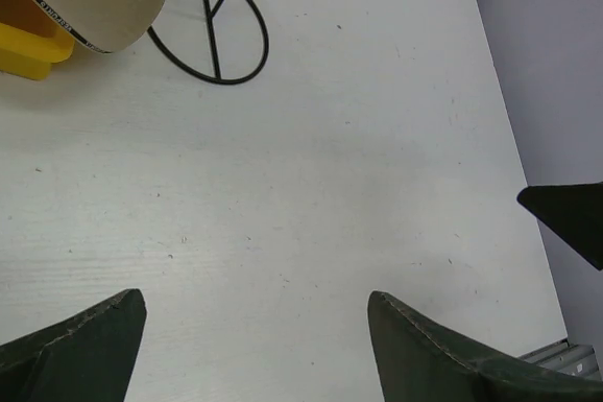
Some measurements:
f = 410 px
**Question:** Compared with the yellow tray near (7,36), is the beige cap near (104,25) further right or left in the photo?
**Answer:** right

**Question:** Would the fingertips undershoot the level of the yellow tray near (7,36) were the gripper moved 50cm forward along its axis? Yes or no?
**Answer:** no

